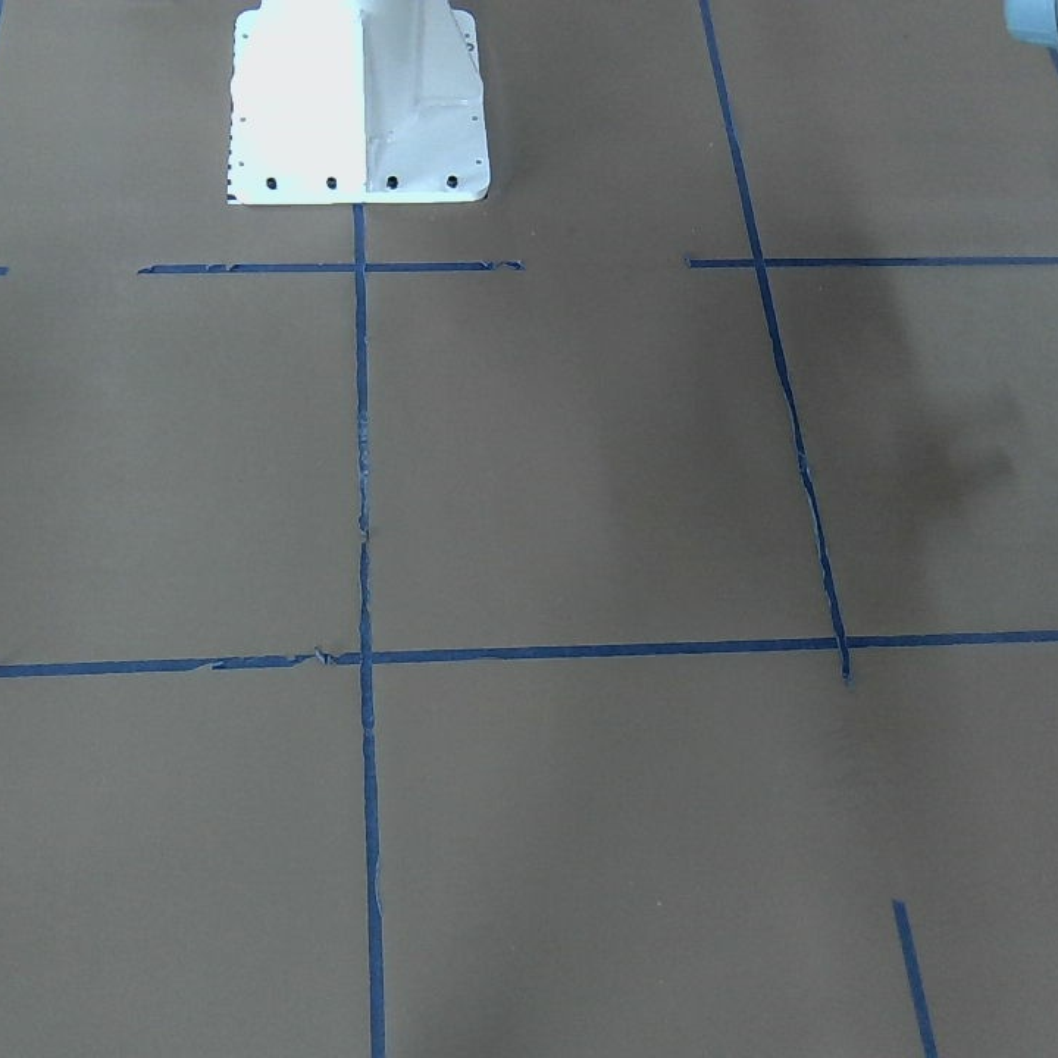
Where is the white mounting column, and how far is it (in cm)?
(334, 102), 100.4 cm
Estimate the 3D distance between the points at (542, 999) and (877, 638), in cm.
40.7
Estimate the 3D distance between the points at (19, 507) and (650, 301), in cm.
61.7
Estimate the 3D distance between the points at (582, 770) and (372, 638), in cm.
20.0
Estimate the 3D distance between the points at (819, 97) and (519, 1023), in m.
0.99
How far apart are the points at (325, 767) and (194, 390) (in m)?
0.37
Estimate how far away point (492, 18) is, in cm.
113.8
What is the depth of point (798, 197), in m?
1.06
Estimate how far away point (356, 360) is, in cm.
95.2
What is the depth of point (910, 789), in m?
0.81
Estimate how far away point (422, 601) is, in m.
0.85
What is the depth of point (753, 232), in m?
1.03
